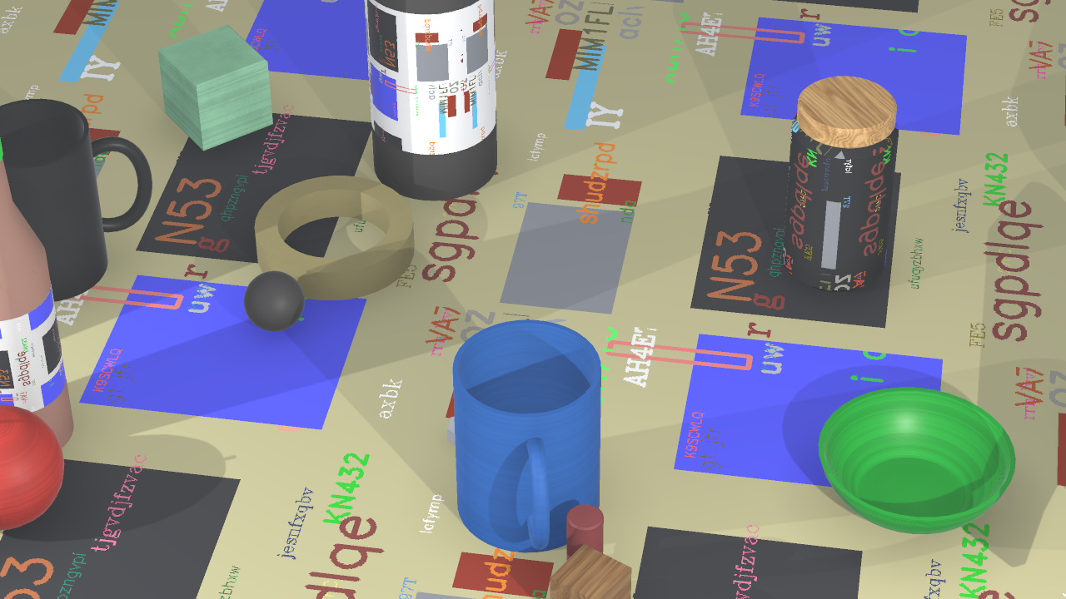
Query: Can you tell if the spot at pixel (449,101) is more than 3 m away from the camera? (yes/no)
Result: No
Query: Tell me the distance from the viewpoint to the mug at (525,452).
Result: 1.48 m
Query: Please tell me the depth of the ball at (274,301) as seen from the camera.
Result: 1.67 m
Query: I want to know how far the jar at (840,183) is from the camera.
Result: 1.66 m
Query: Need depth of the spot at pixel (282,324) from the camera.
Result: 1.68 m
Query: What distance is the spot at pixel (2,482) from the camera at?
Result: 1.51 m
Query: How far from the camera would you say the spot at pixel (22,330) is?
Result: 1.54 m
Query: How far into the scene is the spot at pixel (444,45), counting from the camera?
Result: 1.72 m
